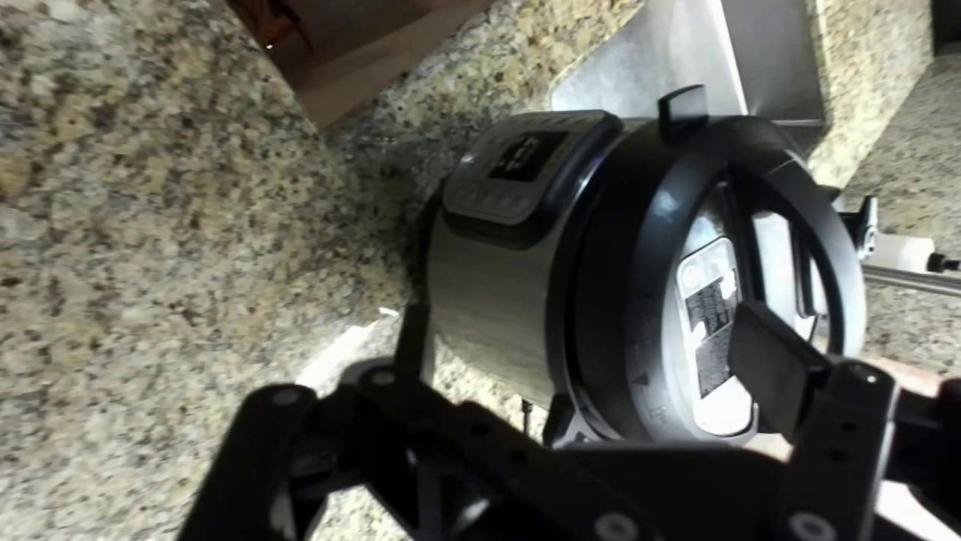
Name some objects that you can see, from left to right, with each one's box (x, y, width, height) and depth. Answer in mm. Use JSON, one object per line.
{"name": "silver black pressure cooker", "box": [427, 86, 439, 360], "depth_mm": 301}
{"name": "stainless steel sink", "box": [551, 0, 274, 151], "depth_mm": 843}

